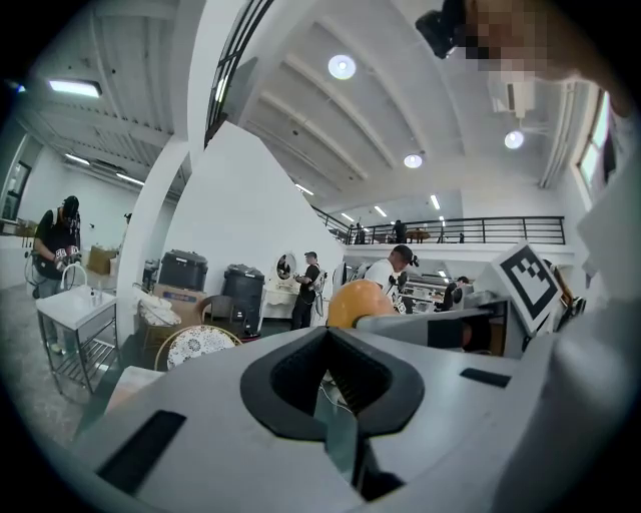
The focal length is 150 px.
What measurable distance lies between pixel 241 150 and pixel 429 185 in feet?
18.331

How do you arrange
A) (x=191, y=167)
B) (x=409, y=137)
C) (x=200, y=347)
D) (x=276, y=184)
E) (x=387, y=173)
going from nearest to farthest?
(x=200, y=347) < (x=191, y=167) < (x=276, y=184) < (x=409, y=137) < (x=387, y=173)

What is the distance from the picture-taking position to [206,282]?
6.672ft

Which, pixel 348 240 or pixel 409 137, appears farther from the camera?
pixel 348 240

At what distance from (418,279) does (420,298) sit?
376.9 cm

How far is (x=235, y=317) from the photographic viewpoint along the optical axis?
1674 mm

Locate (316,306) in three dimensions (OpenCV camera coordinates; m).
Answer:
(-0.099, 1.017, 2.866)

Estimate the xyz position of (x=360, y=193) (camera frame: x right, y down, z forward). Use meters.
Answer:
(1.699, -2.704, 6.392)

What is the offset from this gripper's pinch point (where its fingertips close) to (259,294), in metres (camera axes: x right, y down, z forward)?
(-0.883, 0.509, 1.897)

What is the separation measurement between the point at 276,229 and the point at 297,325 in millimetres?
1890

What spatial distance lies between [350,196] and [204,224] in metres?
6.115

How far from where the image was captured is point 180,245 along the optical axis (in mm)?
1790

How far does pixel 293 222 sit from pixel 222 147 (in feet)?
6.502

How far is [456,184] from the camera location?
11.955ft

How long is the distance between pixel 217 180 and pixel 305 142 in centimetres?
416.8

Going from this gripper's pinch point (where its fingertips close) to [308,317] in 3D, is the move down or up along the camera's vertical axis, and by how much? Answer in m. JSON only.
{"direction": "down", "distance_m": 1.207}

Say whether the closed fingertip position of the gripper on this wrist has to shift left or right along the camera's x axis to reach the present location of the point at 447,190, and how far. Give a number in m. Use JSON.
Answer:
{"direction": "right", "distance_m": 4.085}

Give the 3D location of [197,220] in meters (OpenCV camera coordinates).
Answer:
(-1.937, -0.521, 1.945)

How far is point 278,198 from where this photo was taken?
2.848 metres

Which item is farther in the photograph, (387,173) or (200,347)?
(387,173)

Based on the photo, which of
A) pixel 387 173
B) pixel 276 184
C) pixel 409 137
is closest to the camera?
pixel 276 184

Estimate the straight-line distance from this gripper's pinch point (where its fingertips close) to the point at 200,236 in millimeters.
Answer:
2687

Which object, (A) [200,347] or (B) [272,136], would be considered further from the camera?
(B) [272,136]

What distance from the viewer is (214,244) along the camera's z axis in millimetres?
2129

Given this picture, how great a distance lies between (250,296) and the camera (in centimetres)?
188.5

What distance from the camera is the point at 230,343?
2.432 ft

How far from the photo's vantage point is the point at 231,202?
89.55 inches
